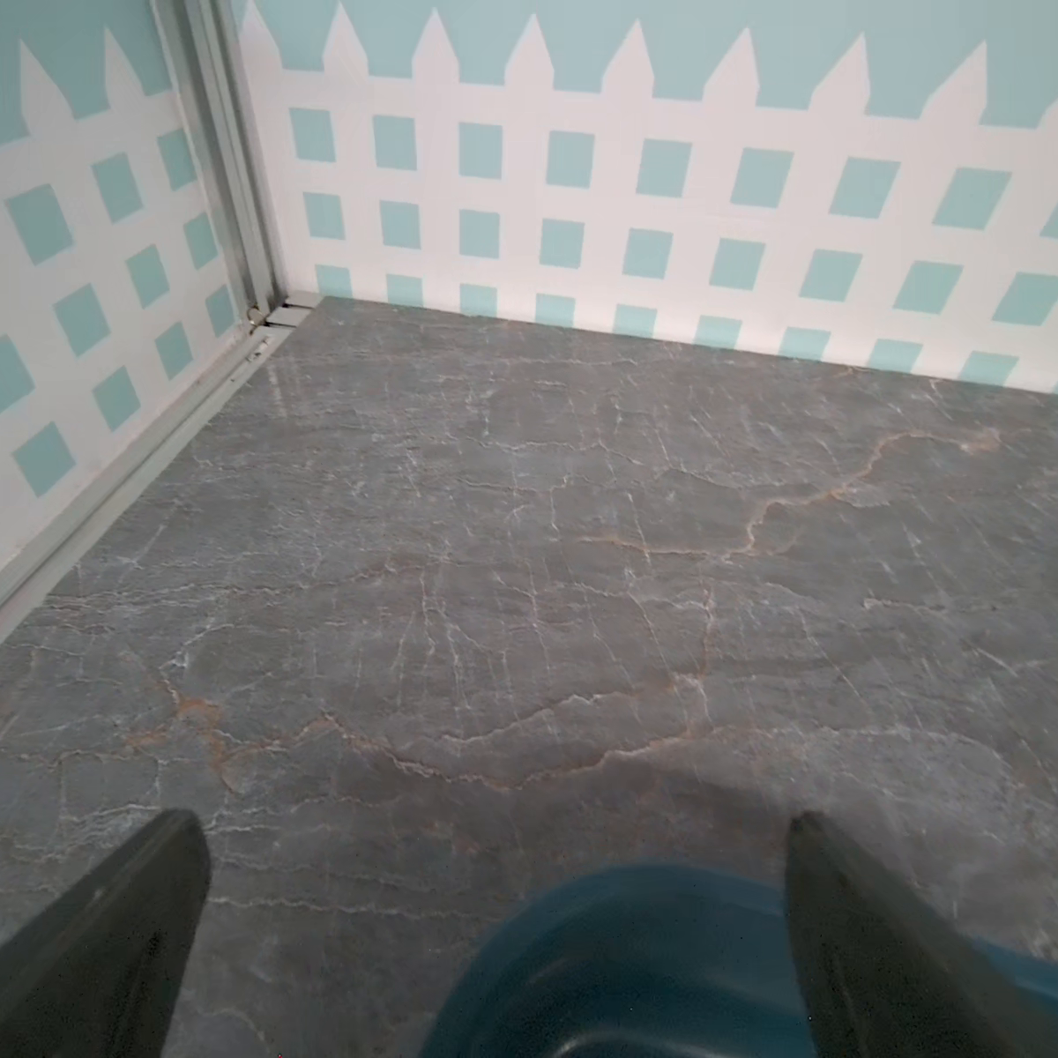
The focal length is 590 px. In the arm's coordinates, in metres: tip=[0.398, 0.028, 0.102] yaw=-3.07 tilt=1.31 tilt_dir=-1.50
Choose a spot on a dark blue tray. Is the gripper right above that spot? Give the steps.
Dark blue tray: pixel (629, 994)
Spot straight below the gripper: (474, 1000)
Gap right in the picture ≈ 0.039 m
Gap up in the picture ≈ -0.001 m
Picture right, in the arm's axes = (cos(yaw), sin(yaw)) = (cos(-3.07), sin(-3.07)) = (-0.997, -0.072)
Picture up, in the arm's axes = (-sin(yaw), cos(yaw)) = (0.072, -0.997)
Move = gap right × picture right + gap up × picture up = 0.039 × (-0.997, -0.072) + (-0.001) × (0.072, -0.997) = (-0.039, -0.002) m
New position = tip + move = (0.398, 0.028) + (-0.039, -0.002) = (0.359, 0.026) m
Length of the move = √((-0.039)² + (-0.002)²) = 0.039 m
Lined up (within 0.02 m)? 0.039 ≥ 0.02, so no
